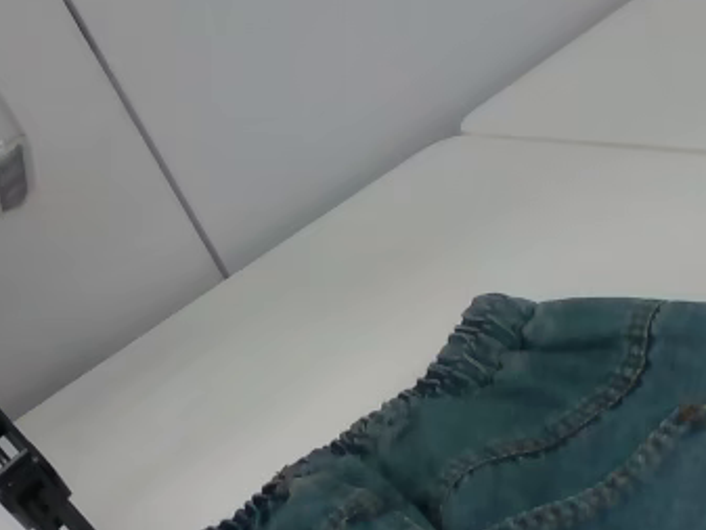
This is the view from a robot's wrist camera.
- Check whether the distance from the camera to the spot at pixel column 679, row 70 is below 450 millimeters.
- no
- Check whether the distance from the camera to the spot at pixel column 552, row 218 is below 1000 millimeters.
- yes
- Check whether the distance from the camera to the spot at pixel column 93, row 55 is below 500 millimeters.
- no
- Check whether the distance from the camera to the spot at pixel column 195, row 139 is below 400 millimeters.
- no
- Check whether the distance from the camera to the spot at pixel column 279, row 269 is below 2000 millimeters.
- yes
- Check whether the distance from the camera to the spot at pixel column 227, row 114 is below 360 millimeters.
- no
